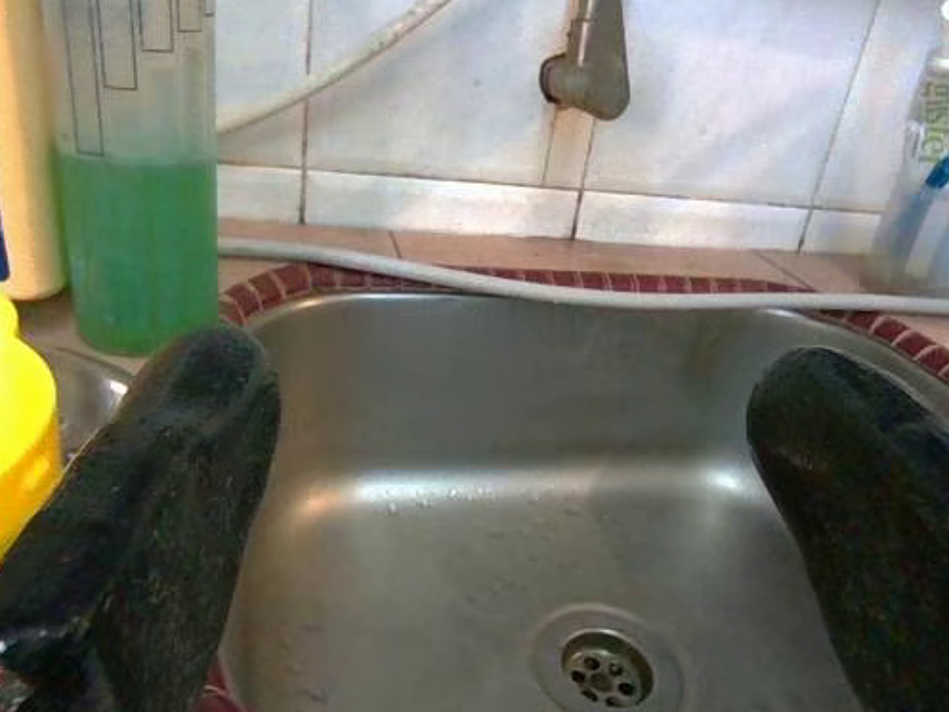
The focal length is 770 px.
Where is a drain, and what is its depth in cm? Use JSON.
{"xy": [604, 663], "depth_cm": 42.4}
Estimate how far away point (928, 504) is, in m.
0.069
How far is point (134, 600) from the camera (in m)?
0.061
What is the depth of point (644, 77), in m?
0.514
